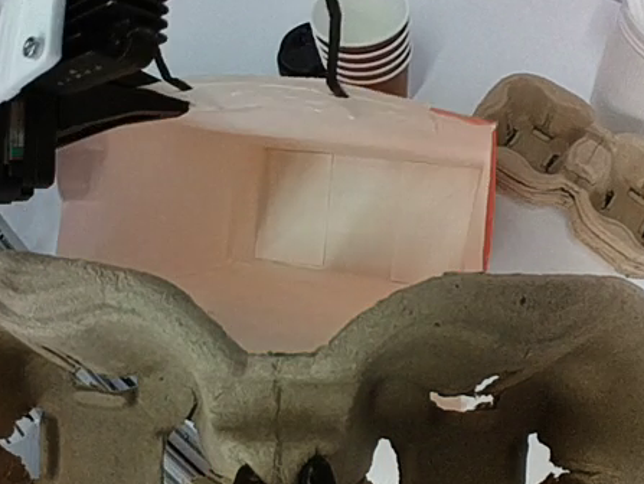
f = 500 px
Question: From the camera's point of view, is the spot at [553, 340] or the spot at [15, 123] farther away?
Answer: The spot at [15, 123] is deeper.

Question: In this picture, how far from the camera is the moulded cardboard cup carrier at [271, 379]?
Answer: Close to 9.1 centimetres.

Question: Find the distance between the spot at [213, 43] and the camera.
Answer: Estimated at 62.8 centimetres.

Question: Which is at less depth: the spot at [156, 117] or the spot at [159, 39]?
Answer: Looks like the spot at [159, 39].

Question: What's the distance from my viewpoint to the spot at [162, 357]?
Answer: 10.0 centimetres from the camera.

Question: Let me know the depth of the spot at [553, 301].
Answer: Close to 9.8 centimetres.

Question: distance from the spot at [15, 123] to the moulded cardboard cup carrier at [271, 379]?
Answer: Estimated: 15.3 centimetres.

